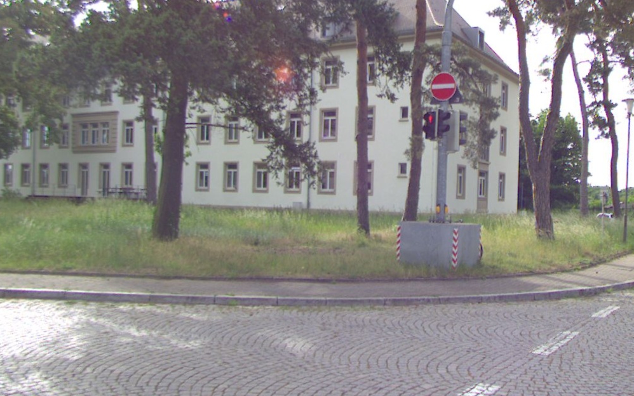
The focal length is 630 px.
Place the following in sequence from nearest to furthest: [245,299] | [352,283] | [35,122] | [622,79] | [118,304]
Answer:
[118,304], [245,299], [352,283], [622,79], [35,122]

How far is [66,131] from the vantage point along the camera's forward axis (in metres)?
60.2

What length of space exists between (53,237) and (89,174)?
46503mm

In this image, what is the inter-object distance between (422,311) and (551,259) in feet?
25.1

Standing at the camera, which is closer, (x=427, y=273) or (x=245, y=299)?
(x=245, y=299)

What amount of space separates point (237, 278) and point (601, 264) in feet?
32.6

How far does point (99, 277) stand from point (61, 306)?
7.98ft

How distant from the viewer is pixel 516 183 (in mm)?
51668

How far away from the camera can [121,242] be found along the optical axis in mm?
15440

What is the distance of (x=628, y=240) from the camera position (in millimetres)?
22223

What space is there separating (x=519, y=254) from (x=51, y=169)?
180 ft

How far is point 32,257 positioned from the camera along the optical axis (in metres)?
13.2

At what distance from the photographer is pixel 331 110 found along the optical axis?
46.1 metres

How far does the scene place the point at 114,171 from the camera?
185 ft

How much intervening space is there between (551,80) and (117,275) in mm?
14158

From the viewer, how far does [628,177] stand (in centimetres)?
2223

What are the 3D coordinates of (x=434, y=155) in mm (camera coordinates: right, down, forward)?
(7369, -2554, 38576)

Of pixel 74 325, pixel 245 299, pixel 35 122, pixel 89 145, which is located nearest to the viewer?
pixel 74 325

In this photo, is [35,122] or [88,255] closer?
[88,255]

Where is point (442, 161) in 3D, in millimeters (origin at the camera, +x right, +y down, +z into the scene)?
(8007, -2218, 39344)

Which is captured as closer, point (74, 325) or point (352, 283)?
point (74, 325)

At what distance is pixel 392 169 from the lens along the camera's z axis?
4039cm

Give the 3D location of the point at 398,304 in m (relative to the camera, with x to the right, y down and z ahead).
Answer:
(1.33, 1.65, 10.04)
